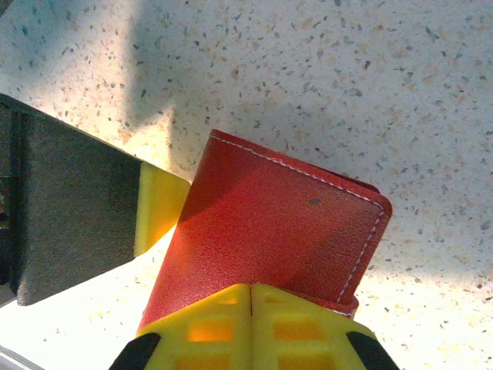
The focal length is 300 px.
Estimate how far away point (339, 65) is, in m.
0.129
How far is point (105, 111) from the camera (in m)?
0.154
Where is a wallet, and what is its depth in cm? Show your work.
Position in the image: (267, 217)
Edges: (176, 227), (353, 292)
Apparent size = sqrt((353 - 176)**2 + (292 - 227)**2) = 189 px
Physical size ~ 7.0 cm
Distance = focal length * physical size / apparent size = 300 * 7.0 / 189 = 11.1 cm
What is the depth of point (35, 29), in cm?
15.4
